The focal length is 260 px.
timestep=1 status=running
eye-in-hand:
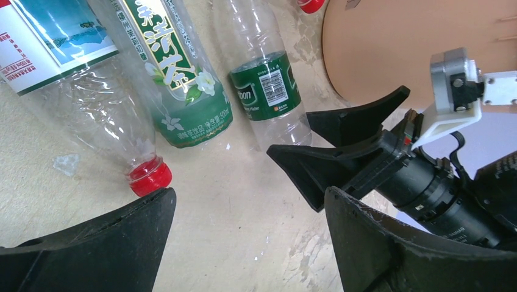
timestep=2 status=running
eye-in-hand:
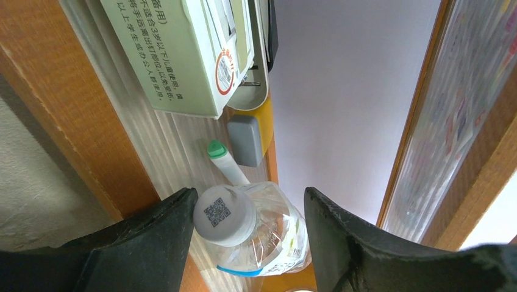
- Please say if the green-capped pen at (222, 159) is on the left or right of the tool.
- Left
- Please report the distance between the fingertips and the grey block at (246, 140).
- 5.6 cm
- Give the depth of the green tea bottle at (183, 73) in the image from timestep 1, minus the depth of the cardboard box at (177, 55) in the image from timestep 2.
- 10.2 cm
